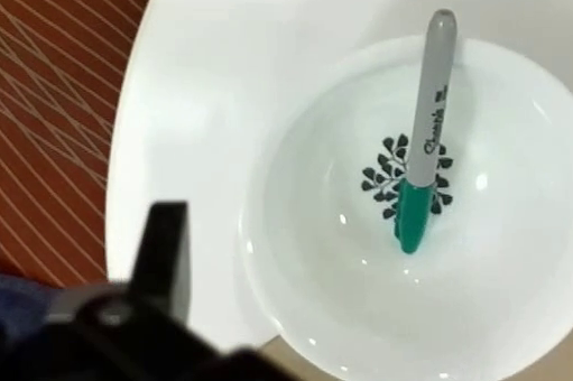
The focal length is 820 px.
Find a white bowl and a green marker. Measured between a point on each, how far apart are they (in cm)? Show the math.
White bowl: at (423, 323), depth ≈ 35.9 cm
Green marker: at (439, 56), depth ≈ 29.7 cm
Gap in the image plane ≈ 11.0 cm
Depth gap = 35.9 - 29.7 = 6.2 cm
Total distance = √(gap in the image plane² + depth gap²) = √(11.0² + 6.2²) = 12.6 cm
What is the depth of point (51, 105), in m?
0.664
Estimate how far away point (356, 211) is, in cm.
38.1
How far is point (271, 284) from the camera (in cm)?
33.4
